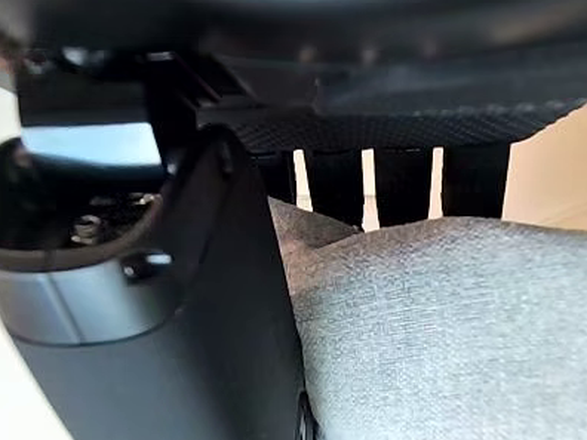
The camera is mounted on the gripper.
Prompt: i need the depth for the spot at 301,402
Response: 85 millimeters

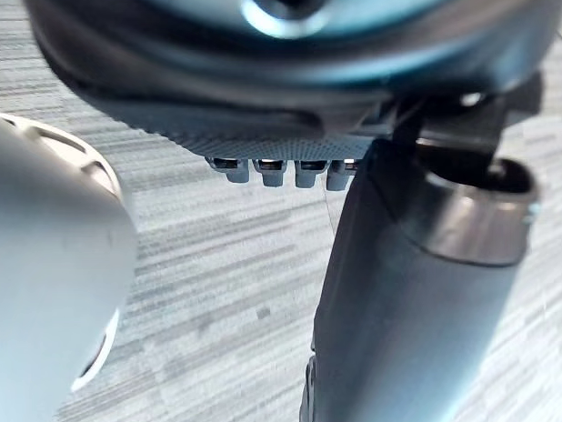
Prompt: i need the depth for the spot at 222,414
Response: 631 millimeters

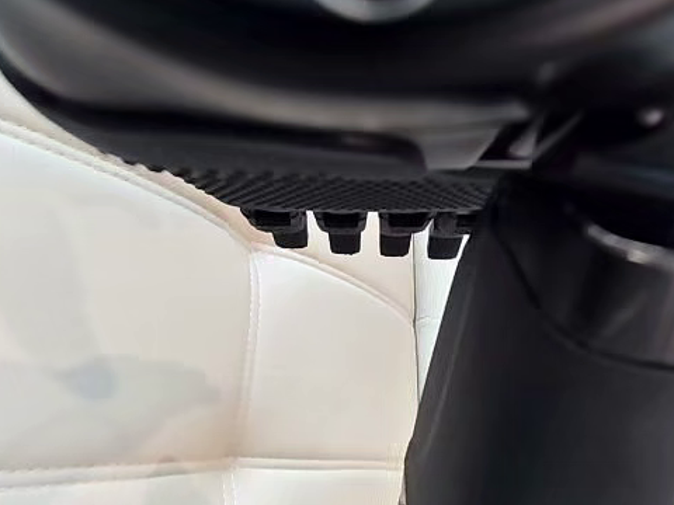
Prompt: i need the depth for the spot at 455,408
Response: 56 millimeters

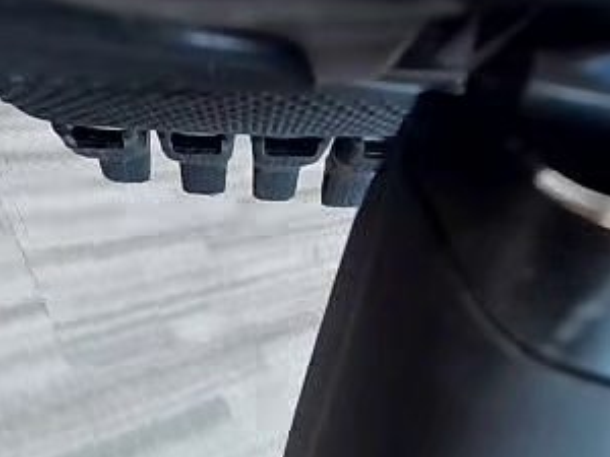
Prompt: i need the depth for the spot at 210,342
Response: 761 millimeters

